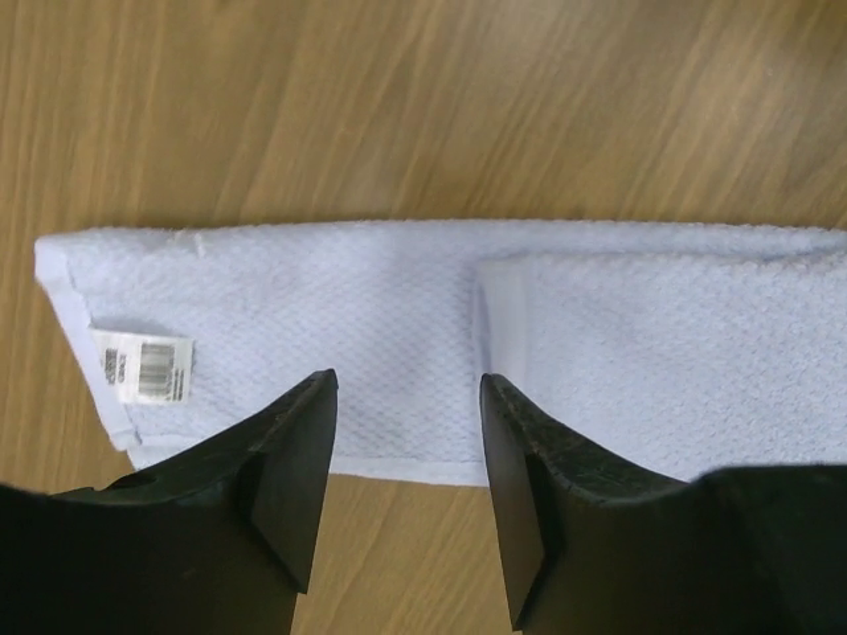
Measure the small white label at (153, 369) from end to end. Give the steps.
True size: about 3.8 cm
Endpoints: (102, 365), (190, 373)
Apparent size = sqrt((190 - 102)^2 + (373 - 365)^2) = 88 px
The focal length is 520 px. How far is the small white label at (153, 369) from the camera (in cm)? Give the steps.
Depth = focal length * true size / apparent size = 520 * 3.8 / 88 = 22.5 cm
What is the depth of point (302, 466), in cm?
10.3
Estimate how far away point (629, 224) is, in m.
0.19
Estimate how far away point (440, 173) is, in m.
0.20
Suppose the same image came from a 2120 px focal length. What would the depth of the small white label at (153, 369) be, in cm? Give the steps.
Depth = focal length * true size / apparent size = 2120 * 3.8 / 88 = 91.5 cm
